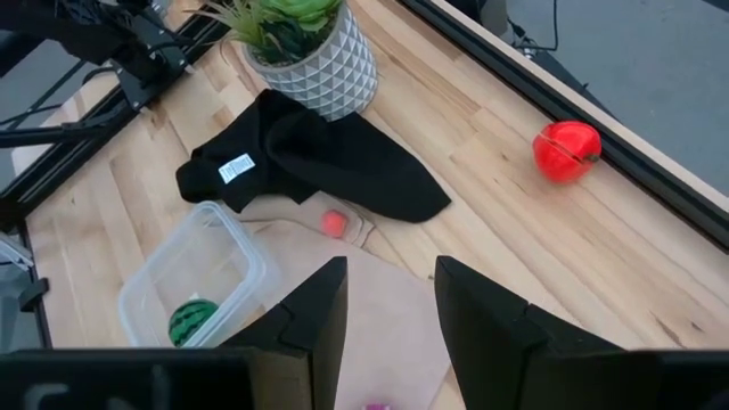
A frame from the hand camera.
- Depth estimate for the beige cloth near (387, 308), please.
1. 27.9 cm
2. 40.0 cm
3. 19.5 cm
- 2
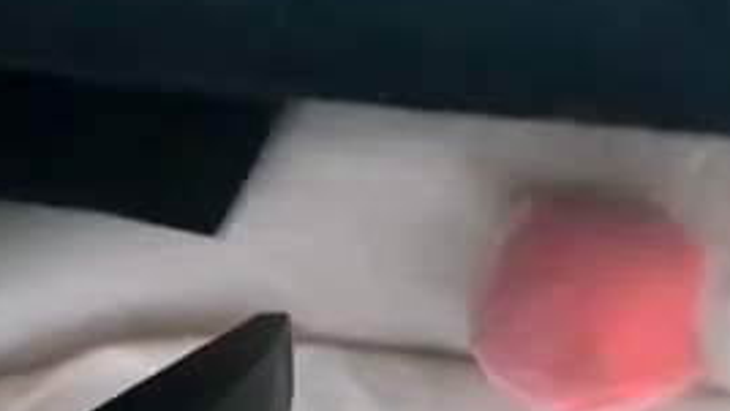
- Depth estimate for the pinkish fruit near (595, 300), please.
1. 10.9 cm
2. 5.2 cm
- 1
